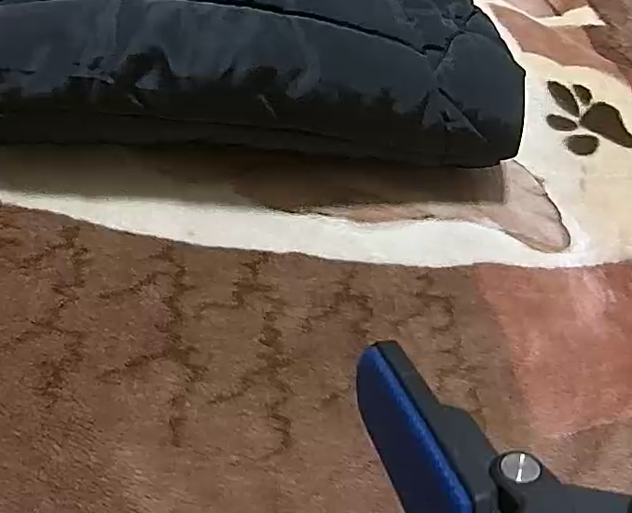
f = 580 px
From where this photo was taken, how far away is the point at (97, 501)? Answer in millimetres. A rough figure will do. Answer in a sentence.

Relative to the camera, the point at (97, 501) sits at a depth of 229 mm.

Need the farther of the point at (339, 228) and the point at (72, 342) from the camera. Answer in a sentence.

In terms of distance to the camera, between the point at (339, 228) and the point at (72, 342) the larger belongs to the point at (339, 228).

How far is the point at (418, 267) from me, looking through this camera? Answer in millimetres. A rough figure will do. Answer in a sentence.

From where the picture was taken, the point at (418, 267) is about 392 mm away.

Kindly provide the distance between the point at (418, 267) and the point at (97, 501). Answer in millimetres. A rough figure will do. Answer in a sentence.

A straight line from the point at (418, 267) to the point at (97, 501) would be 252 mm long.

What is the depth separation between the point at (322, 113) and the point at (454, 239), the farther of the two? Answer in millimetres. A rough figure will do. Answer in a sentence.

The camera's distance to the point at (454, 239) is greater than its distance to the point at (322, 113) by 58 mm.

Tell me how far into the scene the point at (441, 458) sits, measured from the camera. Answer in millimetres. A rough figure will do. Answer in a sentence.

The point at (441, 458) lies at roughly 91 mm from the camera.

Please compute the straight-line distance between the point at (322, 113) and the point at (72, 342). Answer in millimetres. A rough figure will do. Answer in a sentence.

A straight line from the point at (322, 113) to the point at (72, 342) would be 207 mm long.

